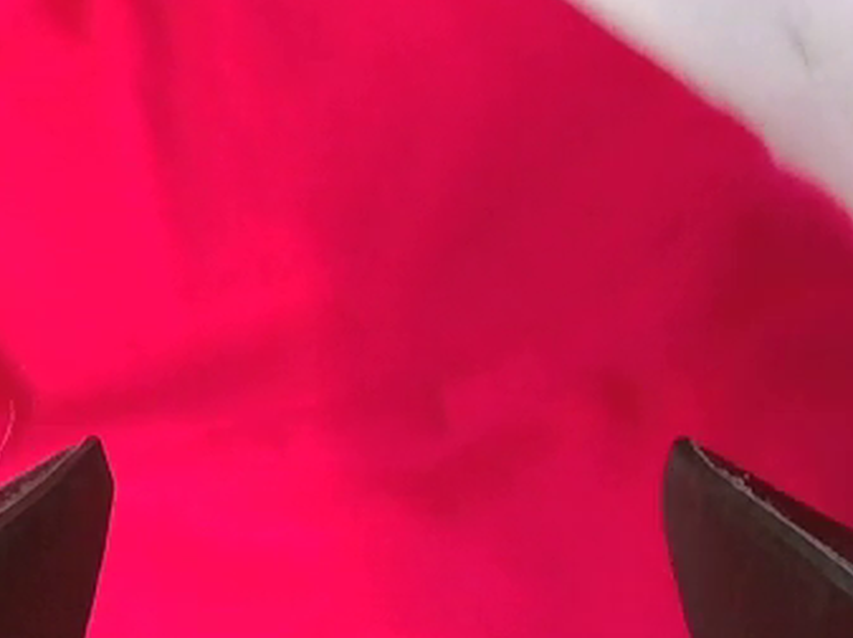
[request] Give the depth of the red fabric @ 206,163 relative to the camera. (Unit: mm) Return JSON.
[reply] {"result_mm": 200}
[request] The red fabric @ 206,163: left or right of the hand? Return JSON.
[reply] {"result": "left"}
